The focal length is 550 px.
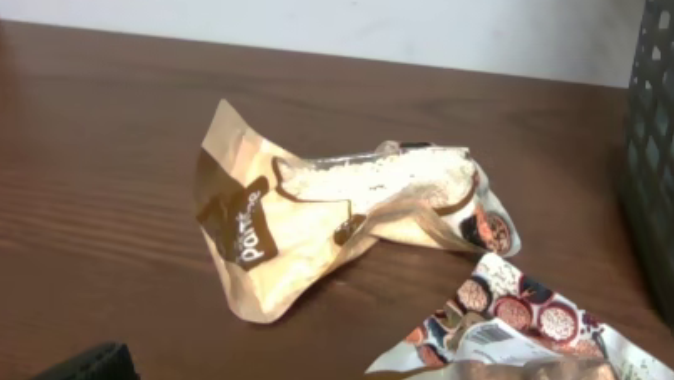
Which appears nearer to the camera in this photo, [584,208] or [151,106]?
[584,208]

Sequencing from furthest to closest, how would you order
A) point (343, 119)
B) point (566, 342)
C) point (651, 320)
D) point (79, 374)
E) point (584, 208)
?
point (343, 119) > point (584, 208) > point (651, 320) > point (566, 342) > point (79, 374)

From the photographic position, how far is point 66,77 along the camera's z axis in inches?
22.22

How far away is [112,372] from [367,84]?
19.38 inches

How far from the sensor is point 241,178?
0.367 metres

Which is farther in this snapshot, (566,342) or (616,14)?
(616,14)

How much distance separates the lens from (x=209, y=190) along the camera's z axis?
1.125ft

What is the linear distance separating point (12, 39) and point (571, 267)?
2.113 ft

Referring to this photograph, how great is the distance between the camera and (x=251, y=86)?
0.555 m

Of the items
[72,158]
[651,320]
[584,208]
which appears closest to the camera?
[651,320]

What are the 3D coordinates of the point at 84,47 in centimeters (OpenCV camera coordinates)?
(-27.9, -15.8, 63.2)

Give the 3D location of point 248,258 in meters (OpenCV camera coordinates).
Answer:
(-0.052, 0.041, 0.330)

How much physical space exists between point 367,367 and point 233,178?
0.499 feet

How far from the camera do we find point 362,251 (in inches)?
13.73

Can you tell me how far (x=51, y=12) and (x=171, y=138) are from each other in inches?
13.76

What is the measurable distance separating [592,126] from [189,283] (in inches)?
14.97

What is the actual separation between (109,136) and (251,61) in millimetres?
192

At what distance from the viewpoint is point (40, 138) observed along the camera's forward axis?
1.539ft

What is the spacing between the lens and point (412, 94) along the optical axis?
0.540 metres

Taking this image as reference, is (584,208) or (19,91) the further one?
(19,91)

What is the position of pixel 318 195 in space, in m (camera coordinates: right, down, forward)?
(-0.010, 0.003, 0.337)

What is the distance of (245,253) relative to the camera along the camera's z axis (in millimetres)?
331

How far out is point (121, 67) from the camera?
0.585 metres
